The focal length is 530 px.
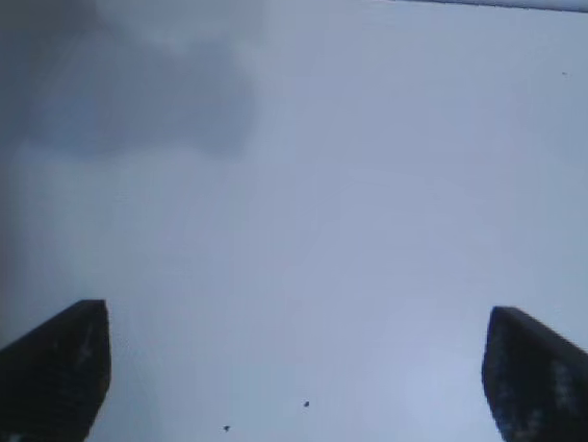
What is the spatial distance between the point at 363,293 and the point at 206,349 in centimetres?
9.9

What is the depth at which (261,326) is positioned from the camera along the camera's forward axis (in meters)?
0.320

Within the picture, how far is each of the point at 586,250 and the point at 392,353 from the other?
13.4 centimetres

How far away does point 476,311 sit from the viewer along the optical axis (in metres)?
0.322

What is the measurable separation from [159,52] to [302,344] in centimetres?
19.3

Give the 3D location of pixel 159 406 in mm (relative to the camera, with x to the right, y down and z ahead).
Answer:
(-78, 108, 319)

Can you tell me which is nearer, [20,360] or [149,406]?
[20,360]

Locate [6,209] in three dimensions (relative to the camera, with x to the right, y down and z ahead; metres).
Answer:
(-0.170, -0.007, 0.320)

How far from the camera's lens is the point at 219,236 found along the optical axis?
317 millimetres

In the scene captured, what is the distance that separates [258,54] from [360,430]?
230 millimetres

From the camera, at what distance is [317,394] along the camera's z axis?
32.0 centimetres

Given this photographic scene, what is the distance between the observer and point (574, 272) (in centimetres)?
32.4

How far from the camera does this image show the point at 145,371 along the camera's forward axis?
1.048ft

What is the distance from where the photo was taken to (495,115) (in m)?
0.322

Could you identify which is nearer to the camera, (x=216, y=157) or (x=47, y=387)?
(x=47, y=387)

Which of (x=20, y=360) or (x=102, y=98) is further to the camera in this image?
(x=102, y=98)

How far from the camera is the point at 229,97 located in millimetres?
316

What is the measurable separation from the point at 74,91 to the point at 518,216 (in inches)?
10.94

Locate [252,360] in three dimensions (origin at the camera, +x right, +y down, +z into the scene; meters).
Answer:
(-0.025, 0.082, 0.320)

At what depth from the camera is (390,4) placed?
1.064 feet

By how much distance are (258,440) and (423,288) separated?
0.432 ft
